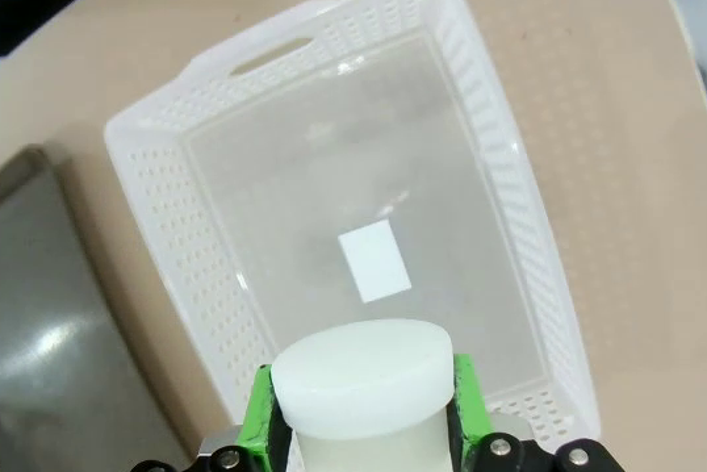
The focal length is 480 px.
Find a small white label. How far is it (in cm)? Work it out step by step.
Location: (373, 260)
Edges: (362, 228), (387, 296)
Apparent size = √((387 - 362)² + (296 - 228)²) = 72 px
True size ≈ 5.0 cm
Depth = focal length × true size / apparent size = 480 × 5.0 / 72 = 33.3 cm
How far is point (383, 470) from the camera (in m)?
0.121
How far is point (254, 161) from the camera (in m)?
0.313
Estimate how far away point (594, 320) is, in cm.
31.8
